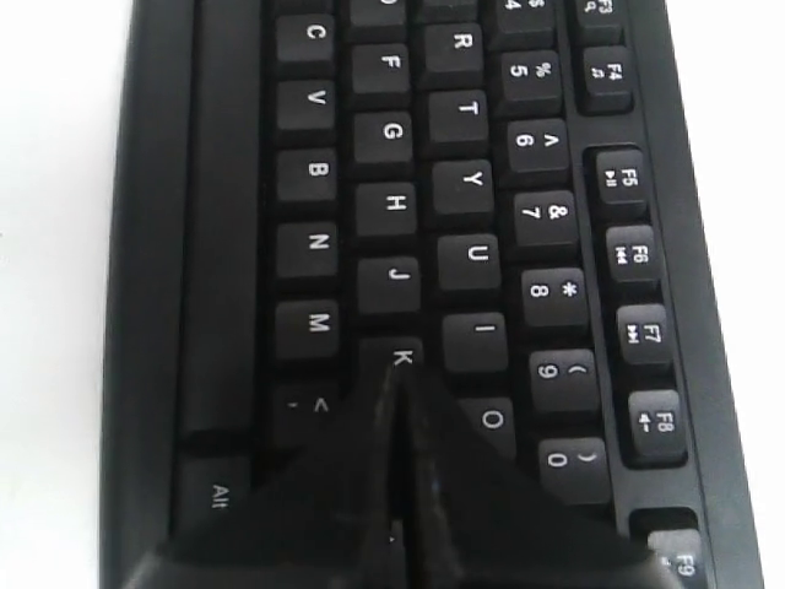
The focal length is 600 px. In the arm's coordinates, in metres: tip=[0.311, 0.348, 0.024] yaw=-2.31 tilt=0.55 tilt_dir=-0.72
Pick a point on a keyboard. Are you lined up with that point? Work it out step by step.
Keyboard: at (445, 184)
Where the gripper would land: (397, 434)
Error right in the image ~ 0.011 m
Error up in the image ~ 0.059 m
Image right, in the arm's axes = (cos(yaw), sin(yaw)) = (cos(-2.31), sin(-2.31)) = (-0.674, -0.739)
Image up, in the arm's axes = (-sin(yaw), cos(yaw)) = (0.739, -0.674)
Move = error right * image right + error up * image up = 0.011 * (-0.674, -0.739) + 0.059 * (0.739, -0.674) = (0.036, -0.048) m
Target = tip + move = (0.311, 0.348) + (0.036, -0.048) = (0.347, 0.300) m
Length of the move = sqrt(0.036**2 + (-0.048)**2) = 0.060 m
Lined up (within 0.02 m)? 0.060 >= 0.02, so no
